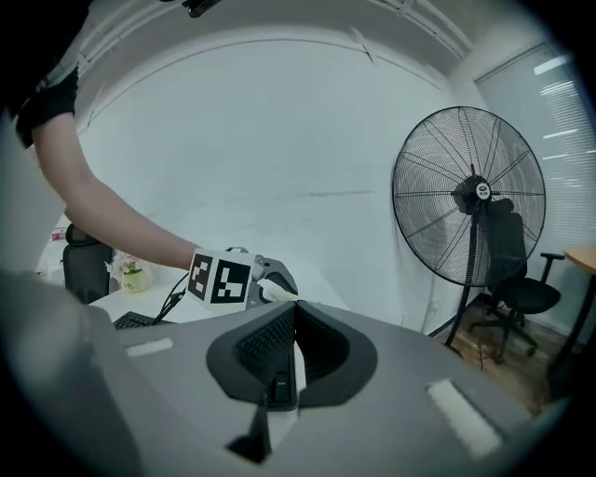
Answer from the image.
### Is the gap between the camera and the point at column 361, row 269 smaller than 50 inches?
Yep.

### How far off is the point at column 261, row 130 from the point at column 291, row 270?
Roughly 22.4 inches.

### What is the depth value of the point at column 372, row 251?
Roughly 22.1 inches.

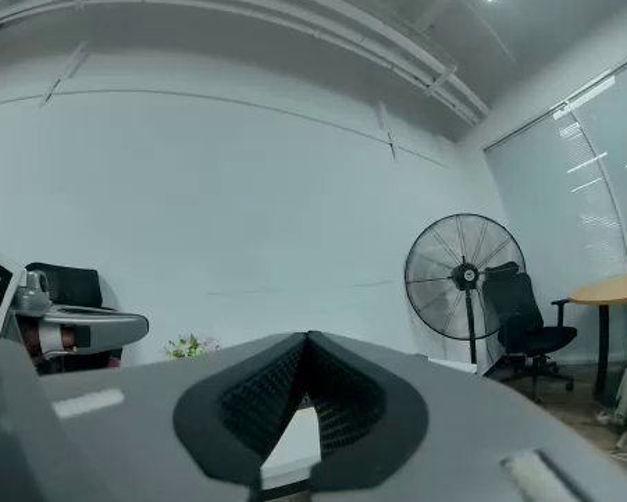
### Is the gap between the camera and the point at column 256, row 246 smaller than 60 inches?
Yep.

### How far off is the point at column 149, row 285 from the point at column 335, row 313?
Roughly 33.0 inches.

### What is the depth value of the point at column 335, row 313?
Roughly 40.3 inches.

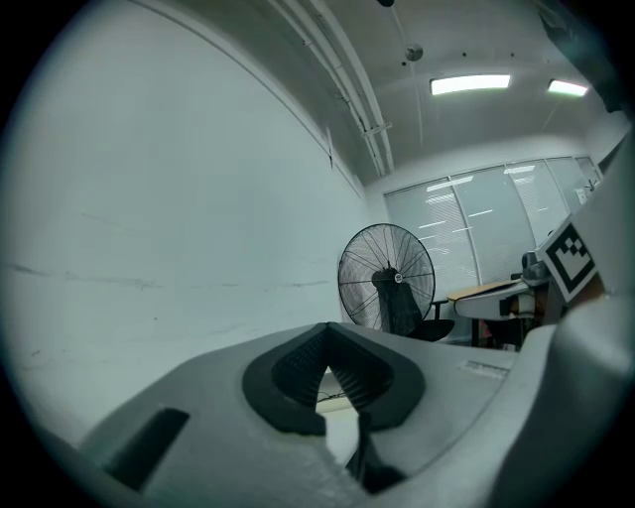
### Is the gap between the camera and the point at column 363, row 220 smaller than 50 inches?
Nope.

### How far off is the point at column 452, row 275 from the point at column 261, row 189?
Roughly 89.1 inches.

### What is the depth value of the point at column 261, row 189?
Roughly 19.0 inches.

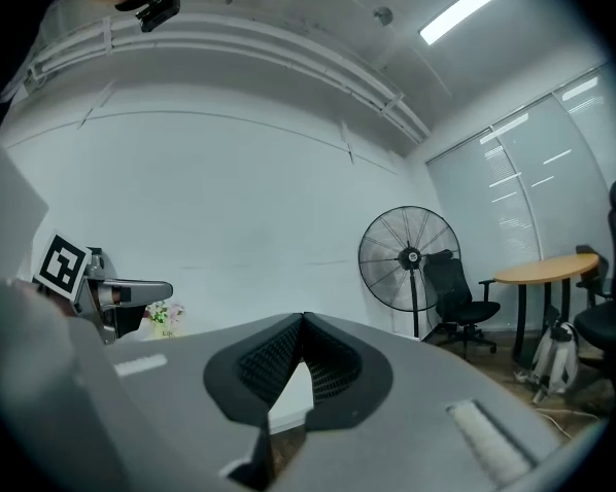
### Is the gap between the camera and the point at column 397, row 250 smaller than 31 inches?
Nope.

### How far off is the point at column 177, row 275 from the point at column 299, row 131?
Roughly 53.4 inches.

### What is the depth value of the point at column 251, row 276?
Roughly 30.6 inches.

